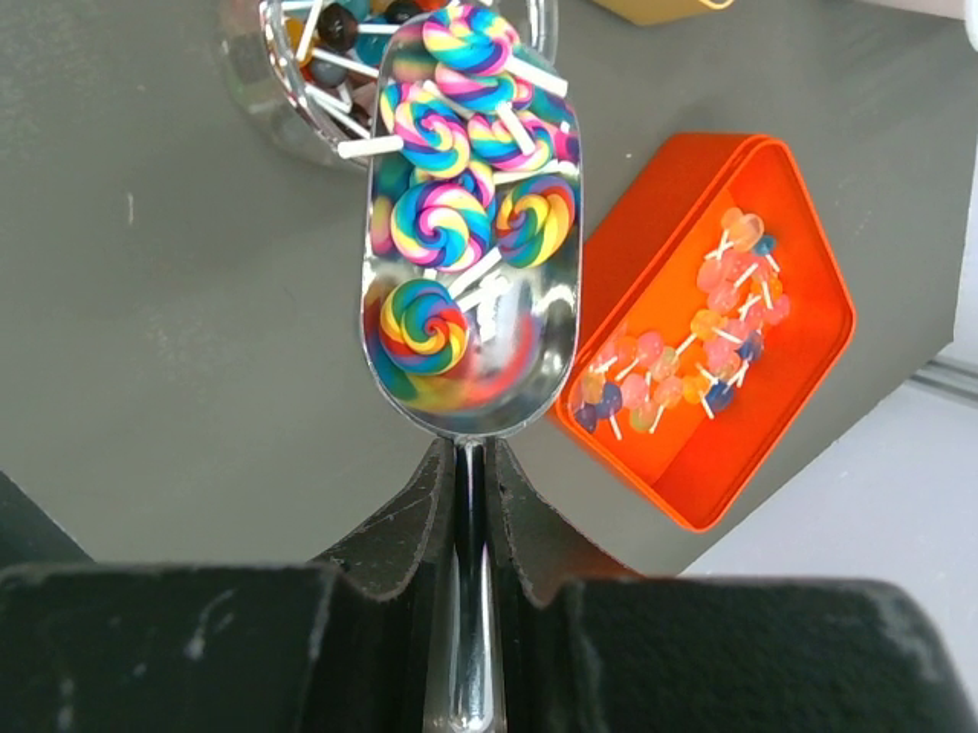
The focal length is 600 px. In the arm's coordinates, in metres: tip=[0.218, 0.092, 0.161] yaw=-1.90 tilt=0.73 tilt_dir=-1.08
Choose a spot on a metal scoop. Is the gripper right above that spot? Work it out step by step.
Metal scoop: pixel (476, 229)
Spot straight below the gripper: (301, 312)
Error right in the picture ≈ 0.001 m
Error up in the picture ≈ 0.054 m
Picture right, in the arm's axes = (cos(yaw), sin(yaw)) = (cos(-1.90), sin(-1.90)) = (-0.323, -0.946)
Picture up, in the arm's axes = (-sin(yaw), cos(yaw)) = (0.946, -0.323)
Move = error right × picture right + error up × picture up = 0.001 × (-0.323, -0.946) + 0.054 × (0.946, -0.323) = (0.051, -0.018) m
New position = tip + move = (0.218, 0.092) + (0.051, -0.018) = (0.269, 0.074) m
Length of the move = √(0.051² + (-0.018)²) = 0.054 m
Lined up (within 0.02 m)? 0.054 ≥ 0.02, so no
